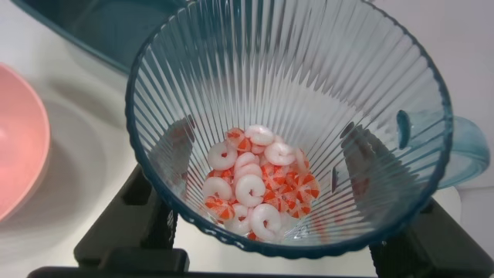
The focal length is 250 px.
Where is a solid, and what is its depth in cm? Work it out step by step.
Pixel: (258, 189)
Opposite edges: (236, 197), (263, 184)
Size in pixels = √((263 - 236)² + (197 - 184)²) = 30 px
Actual size ≈ 1.5 cm
Depth = focal length · actual size / size in pixels = 250 · 1.5 / 30 = 12.5 cm
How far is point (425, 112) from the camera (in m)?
0.09
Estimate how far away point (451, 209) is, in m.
0.48
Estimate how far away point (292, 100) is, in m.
0.14
